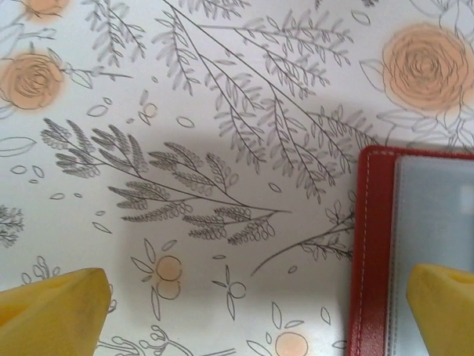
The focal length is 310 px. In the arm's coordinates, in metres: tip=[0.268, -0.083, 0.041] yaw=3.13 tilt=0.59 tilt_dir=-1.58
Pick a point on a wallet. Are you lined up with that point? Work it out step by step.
Wallet: at (428, 205)
Where the gripper would land: (258, 263)
Error right in the image ~ 0.068 m
Error up in the image ~ 0.023 m
Image right, in the arm's axes = (cos(yaw), sin(yaw)) = (cos(3.13), sin(3.13)) = (-1.000, 0.012)
Image up, in the arm's axes = (-sin(yaw), cos(yaw)) = (-0.012, -1.000)
Move = error right * image right + error up * image up = 0.068 * (-1.000, 0.012) + 0.023 * (-0.012, -1.000) = (-0.068, -0.022) m
New position = tip + move = (0.268, -0.083) + (-0.068, -0.022) = (0.200, -0.105) m
Distance to move = sqrt((-0.068)**2 + (-0.022)**2) = 0.071 m
Lined up (within 0.02 m)? 0.071 >= 0.02, so no
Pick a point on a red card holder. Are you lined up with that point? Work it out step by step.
Red card holder: at (377, 160)
Where the gripper would land: (258, 263)
Error right in the image ~ 0.049 m
Error up in the image ~ 0.042 m
Image right, in the arm's axes = (cos(yaw), sin(yaw)) = (cos(3.13), sin(3.13)) = (-1.000, 0.012)
Image up, in the arm's axes = (-sin(yaw), cos(yaw)) = (-0.012, -1.000)
Move = error right * image right + error up * image up = 0.049 * (-1.000, 0.012) + 0.042 * (-0.012, -1.000) = (-0.050, -0.041) m
New position = tip + move = (0.268, -0.083) + (-0.050, -0.041) = (0.218, -0.124) m
Distance to move = sqrt((-0.050)**2 + (-0.041)**2) = 0.065 m
Lined up (within 0.02 m)? 0.065 >= 0.02, so no
